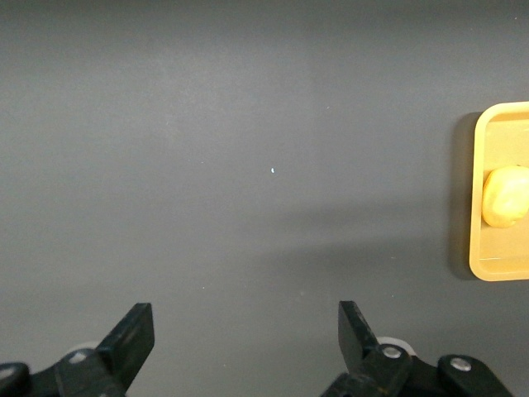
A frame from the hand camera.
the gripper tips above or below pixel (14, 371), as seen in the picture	Above.
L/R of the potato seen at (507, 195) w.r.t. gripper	Right.
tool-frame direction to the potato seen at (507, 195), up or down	Up.
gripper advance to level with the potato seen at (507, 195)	0.279m.
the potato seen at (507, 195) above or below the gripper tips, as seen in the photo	Above.
